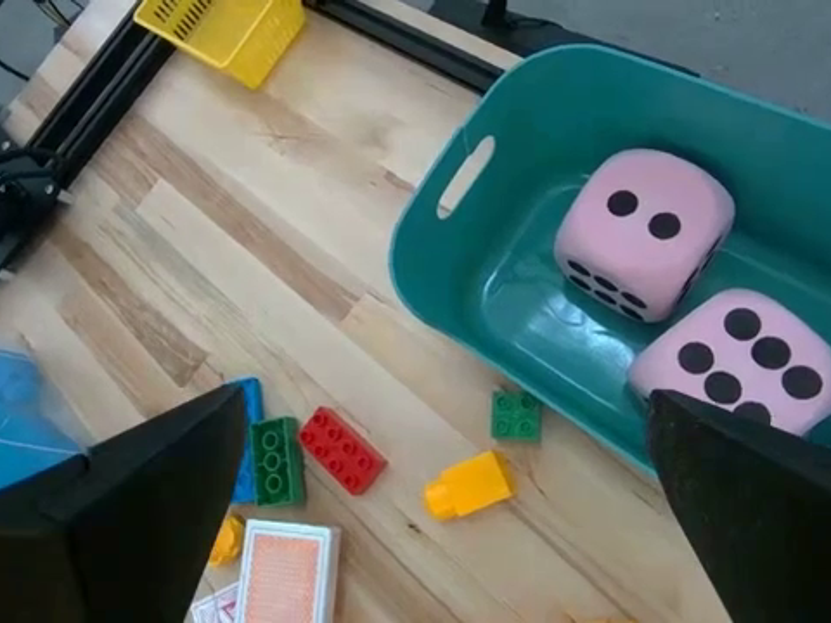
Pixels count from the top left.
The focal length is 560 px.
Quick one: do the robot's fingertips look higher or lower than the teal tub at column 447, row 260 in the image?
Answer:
Lower.
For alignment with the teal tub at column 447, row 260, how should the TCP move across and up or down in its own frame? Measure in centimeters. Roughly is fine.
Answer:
Right: 2 centimeters and down: 4 centimeters.
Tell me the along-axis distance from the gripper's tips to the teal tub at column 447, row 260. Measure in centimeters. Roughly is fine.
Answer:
28 centimeters.
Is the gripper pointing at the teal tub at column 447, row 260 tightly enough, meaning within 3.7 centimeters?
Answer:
No.
